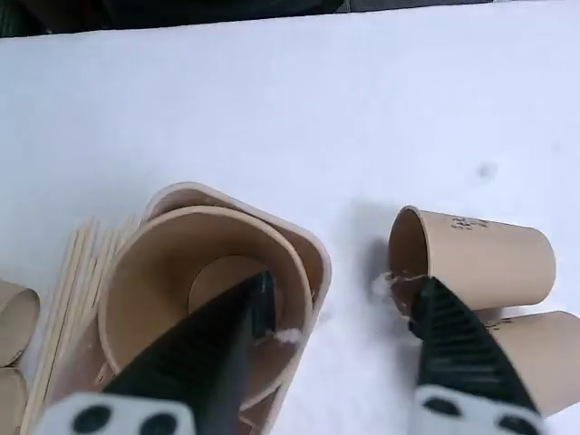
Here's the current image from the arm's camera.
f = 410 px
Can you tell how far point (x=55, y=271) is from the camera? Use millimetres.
318
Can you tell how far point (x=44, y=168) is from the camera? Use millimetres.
335
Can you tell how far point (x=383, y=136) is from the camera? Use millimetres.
324
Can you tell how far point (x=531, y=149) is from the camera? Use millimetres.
314
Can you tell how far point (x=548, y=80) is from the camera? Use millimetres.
324
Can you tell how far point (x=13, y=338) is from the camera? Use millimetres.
282
